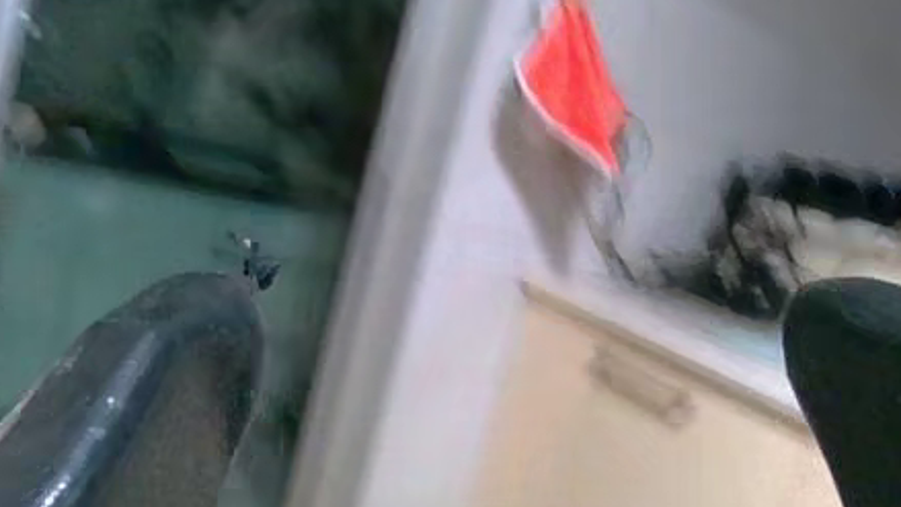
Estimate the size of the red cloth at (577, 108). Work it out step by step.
Physical size ≈ 22.8 cm
Edge pixels: (544, 22), (602, 171)
Size in the image = sqrt((602 - 544)^2 + (171 - 22)^2) = 160 px
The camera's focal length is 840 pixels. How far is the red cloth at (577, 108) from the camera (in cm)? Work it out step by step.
Depth = focal length * physical size / size in the image = 840 * 22.8 / 160 = 119.7 cm
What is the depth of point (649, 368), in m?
1.15
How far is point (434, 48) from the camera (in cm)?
119.3
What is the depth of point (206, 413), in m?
0.08
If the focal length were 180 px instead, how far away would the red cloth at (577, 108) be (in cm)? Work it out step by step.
Depth = focal length * physical size / size in the image = 180 * 22.8 / 160 = 25.6 cm
